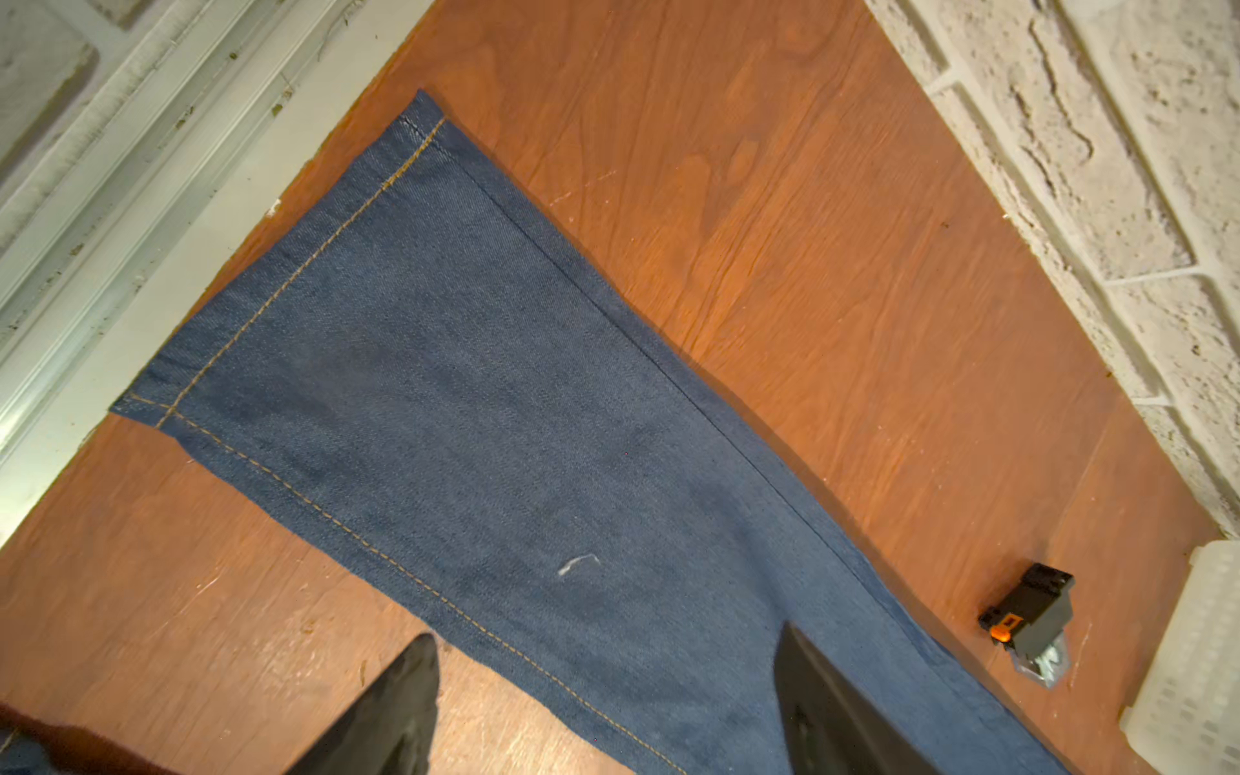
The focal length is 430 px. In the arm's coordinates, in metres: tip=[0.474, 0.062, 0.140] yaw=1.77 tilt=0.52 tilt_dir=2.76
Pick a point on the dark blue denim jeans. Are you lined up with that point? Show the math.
Dark blue denim jeans: at (420, 383)
Where the gripper would land: (528, 502)
Offset right in the picture ≈ -0.047 m
Offset up in the picture ≈ 0.053 m
Picture right, in the arm's axes = (cos(yaw), sin(yaw)) = (cos(1.77), sin(1.77)) = (-0.198, 0.980)
Picture up, in the arm's axes = (-sin(yaw), cos(yaw)) = (-0.980, -0.198)
Move = offset right * picture right + offset up * picture up = -0.047 * (-0.198, 0.980) + 0.053 * (-0.980, -0.198) = (-0.043, -0.057) m
Target = tip + move = (0.474, 0.062) + (-0.043, -0.057) = (0.431, 0.005) m
Length of the move = sqrt((-0.043)^2 + (-0.057)^2) = 0.071 m
Lined up (within 0.02 m)? 0.071 >= 0.02, so no
